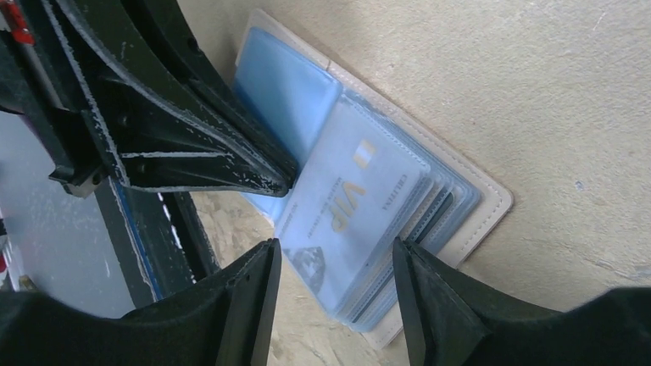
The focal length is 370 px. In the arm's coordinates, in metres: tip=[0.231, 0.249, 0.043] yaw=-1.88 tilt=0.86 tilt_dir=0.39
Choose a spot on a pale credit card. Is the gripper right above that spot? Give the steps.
Pale credit card: pixel (361, 175)
Going straight down, the gripper lands at: (363, 244)
Error right in the picture: about 0.000 m
Error up in the picture: about 0.030 m
Picture right, in the arm's axes = (cos(yaw), sin(yaw)) = (cos(-1.88), sin(-1.88)) = (-0.304, -0.953)
Picture up, in the arm's axes = (-sin(yaw), cos(yaw)) = (0.953, -0.304)
Move = error right * picture right + error up * picture up = 0.000 * (-0.304, -0.953) + 0.030 * (0.953, -0.304) = (0.029, -0.009) m
Target = tip + move = (0.231, 0.249) + (0.029, -0.009) = (0.260, 0.240) m
Distance to move = sqrt(0.029^2 + (-0.009)^2) = 0.030 m
Lined up (within 0.02 m)? 0.030 >= 0.02, so no
